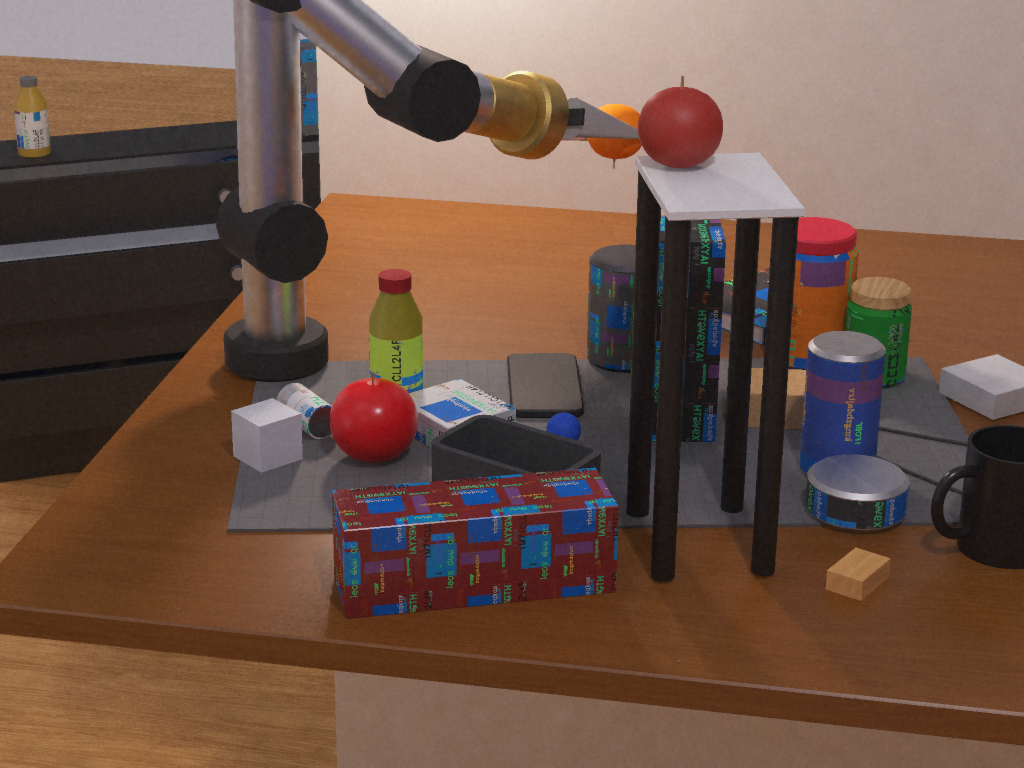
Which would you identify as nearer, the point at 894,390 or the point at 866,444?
the point at 866,444

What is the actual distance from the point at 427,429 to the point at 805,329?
403mm

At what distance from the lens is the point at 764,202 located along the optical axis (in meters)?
1.50

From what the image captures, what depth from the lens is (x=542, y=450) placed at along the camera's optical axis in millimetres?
1716

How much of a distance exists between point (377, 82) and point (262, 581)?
518 millimetres

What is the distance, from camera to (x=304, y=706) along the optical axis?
3092mm

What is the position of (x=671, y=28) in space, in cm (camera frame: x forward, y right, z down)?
(236.4, 18.5, -41.3)

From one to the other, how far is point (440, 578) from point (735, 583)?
23.8 centimetres

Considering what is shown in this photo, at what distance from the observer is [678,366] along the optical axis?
1.53 meters

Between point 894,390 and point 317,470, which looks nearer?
point 317,470

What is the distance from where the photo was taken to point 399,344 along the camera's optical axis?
1.85 meters

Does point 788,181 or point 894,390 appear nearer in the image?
point 894,390

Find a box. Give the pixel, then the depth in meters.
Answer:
(986,386), 1.905 meters

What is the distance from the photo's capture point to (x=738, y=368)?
65.55 inches

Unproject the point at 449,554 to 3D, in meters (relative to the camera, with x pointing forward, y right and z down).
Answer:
(1.549, -0.048, 0.130)

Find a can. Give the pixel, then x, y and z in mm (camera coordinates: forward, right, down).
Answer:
(841,396), at (1730, 280, 11)

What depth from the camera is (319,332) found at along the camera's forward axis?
199.1cm

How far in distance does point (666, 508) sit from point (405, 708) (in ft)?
4.25

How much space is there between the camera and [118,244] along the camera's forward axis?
12.202 ft
